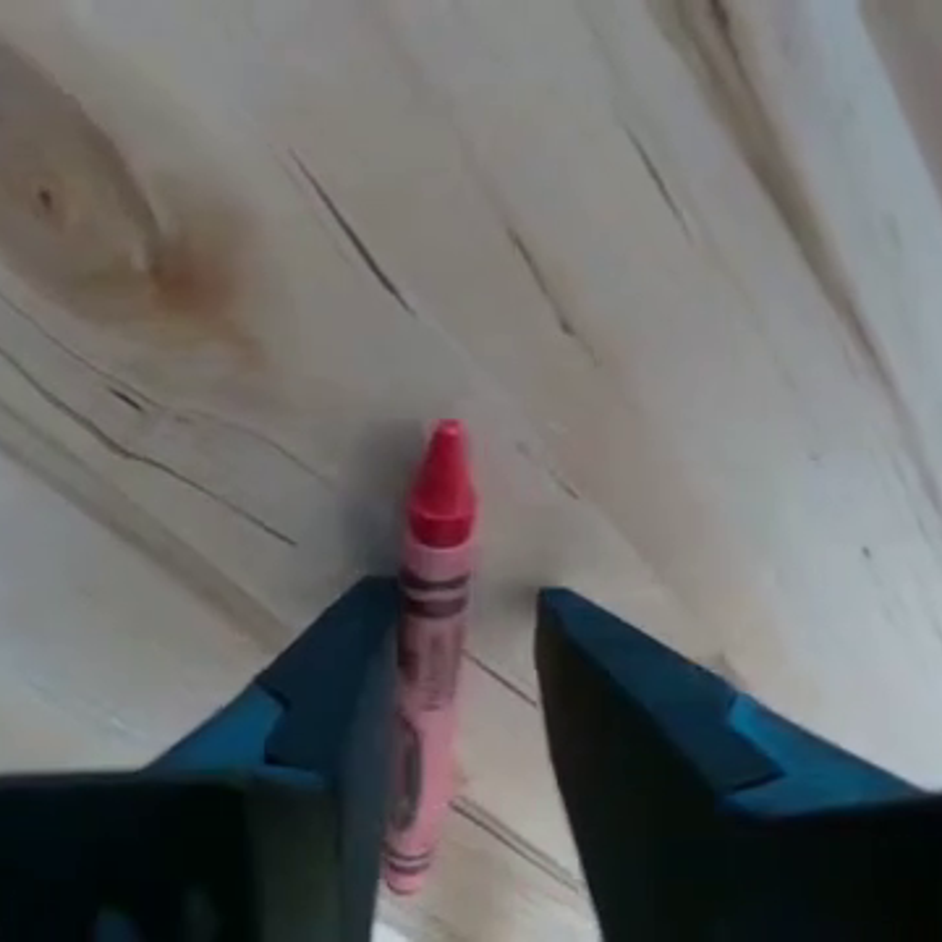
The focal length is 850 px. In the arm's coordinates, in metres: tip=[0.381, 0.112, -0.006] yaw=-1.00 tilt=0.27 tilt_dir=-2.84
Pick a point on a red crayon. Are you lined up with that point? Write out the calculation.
Red crayon: pixel (446, 498)
Where the gripper would land: (483, 617)
Error right in the picture ~ -0.006 m
Error up in the picture ~ 0.023 m
Picture right, in the arm's axes = (cos(yaw), sin(yaw)) = (cos(-1.00), sin(-1.00)) = (0.540, -0.841)
Picture up, in the arm's axes = (-sin(yaw), cos(yaw)) = (0.841, 0.540)
Move = error right * picture right + error up * picture up = -0.006 * (0.540, -0.841) + 0.023 * (0.841, 0.540) = (0.016, 0.017) m
New position = tip + move = (0.381, 0.112) + (0.016, 0.017) = (0.397, 0.129) m
Distance to move = sqrt(0.016**2 + 0.017**2) = 0.023 m
Lined up (within 0.02 m)? 0.023 >= 0.02, so no
